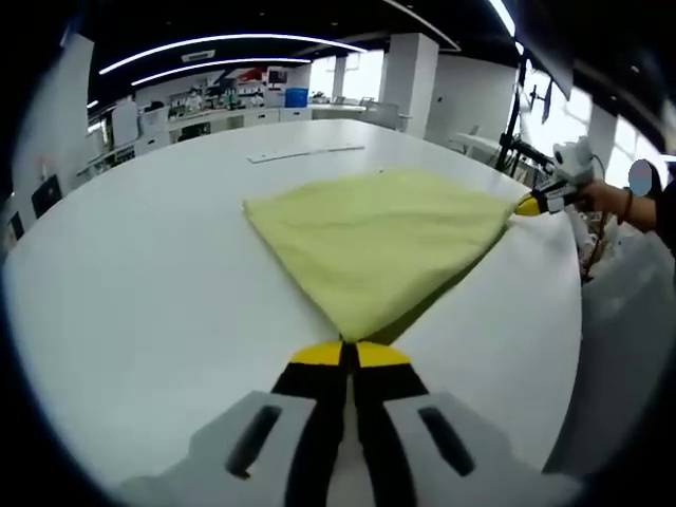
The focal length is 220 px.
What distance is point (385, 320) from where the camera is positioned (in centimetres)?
13.6

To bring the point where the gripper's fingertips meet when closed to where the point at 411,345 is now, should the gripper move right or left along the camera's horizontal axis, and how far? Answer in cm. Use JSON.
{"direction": "right", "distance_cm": 4.6}

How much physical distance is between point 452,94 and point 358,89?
2358mm

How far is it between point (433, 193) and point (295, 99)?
2.519 m

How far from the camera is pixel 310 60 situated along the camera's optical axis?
15.446ft

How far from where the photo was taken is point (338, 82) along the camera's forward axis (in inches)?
190.05

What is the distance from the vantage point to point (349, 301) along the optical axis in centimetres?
14.3

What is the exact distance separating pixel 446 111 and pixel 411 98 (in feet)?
3.717

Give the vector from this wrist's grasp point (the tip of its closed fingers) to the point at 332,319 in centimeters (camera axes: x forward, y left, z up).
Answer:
(1.2, 0.7, 0.6)

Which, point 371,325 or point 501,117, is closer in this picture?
point 371,325

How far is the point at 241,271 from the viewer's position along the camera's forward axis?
177 mm

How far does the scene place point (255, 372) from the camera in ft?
0.373

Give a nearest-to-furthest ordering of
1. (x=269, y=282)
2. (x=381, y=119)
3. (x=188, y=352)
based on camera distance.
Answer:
1. (x=188, y=352)
2. (x=269, y=282)
3. (x=381, y=119)

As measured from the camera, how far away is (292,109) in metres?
2.021

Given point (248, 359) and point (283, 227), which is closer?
point (248, 359)

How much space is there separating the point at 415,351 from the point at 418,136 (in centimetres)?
467.0

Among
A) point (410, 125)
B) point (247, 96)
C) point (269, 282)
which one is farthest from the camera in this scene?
point (247, 96)

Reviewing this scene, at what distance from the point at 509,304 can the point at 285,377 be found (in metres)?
0.200

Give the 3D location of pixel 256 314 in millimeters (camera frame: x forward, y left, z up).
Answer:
(148, 66, -47)

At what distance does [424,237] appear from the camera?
8.27 inches

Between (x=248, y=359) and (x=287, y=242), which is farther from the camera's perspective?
(x=287, y=242)

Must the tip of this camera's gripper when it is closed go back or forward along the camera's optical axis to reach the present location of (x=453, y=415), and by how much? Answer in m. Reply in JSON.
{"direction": "back", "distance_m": 0.075}

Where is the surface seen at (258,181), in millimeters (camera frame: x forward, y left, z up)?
(327, 142, 110)

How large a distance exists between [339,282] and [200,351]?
0.372 feet

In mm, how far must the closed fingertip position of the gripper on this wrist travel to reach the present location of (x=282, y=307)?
54

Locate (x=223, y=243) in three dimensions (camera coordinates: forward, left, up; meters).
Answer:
(0.203, 0.126, 0.006)

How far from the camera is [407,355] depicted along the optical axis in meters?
0.129
